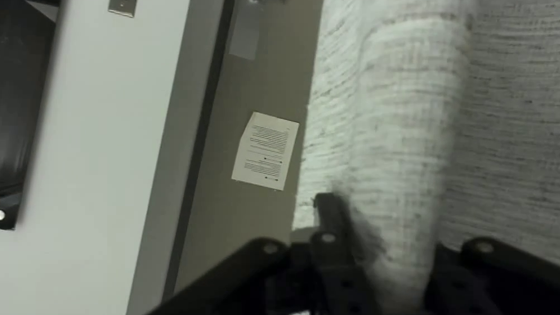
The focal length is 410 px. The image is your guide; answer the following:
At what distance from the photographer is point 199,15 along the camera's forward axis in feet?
4.97

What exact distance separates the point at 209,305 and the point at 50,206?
4.591ft

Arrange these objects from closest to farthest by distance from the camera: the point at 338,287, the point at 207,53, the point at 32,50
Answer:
the point at 338,287
the point at 32,50
the point at 207,53

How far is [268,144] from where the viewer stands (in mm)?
1724

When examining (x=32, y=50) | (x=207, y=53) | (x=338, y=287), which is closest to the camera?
(x=338, y=287)

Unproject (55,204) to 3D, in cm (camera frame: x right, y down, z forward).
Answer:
(-71.9, 14.9, 129.2)

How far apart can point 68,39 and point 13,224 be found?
60.9 cm

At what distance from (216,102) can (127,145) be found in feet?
1.71

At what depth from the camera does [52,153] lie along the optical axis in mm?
1283

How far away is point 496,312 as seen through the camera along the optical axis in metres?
0.09

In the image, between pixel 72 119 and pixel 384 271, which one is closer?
pixel 384 271

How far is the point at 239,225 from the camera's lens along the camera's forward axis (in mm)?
1711

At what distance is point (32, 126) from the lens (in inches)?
49.76

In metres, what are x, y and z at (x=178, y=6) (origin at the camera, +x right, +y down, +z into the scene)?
(-0.332, -0.492, 1.340)

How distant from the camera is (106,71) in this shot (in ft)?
4.27

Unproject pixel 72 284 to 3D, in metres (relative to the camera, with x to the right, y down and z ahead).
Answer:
(-0.677, 0.416, 1.315)

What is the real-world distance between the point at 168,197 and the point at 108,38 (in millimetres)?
584

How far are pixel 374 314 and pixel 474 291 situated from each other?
0.03 meters

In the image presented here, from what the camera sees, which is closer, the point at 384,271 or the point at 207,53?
the point at 384,271

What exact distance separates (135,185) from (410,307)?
1332mm

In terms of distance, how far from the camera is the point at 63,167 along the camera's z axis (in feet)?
4.24

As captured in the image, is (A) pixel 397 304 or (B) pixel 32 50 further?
(B) pixel 32 50

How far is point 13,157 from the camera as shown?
1263 millimetres
